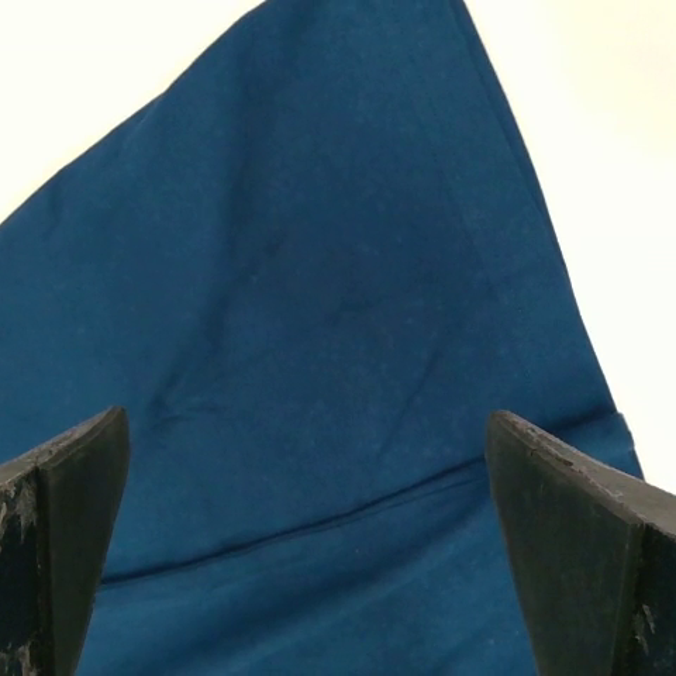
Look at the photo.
Forward distance along the gripper's axis, fingertips to the cloth at pixel (278, 278)?
=> 98 millimeters
Compute the lateral displacement of the cloth at pixel (278, 278) from the center of the fingertips.
=> 13 millimeters left
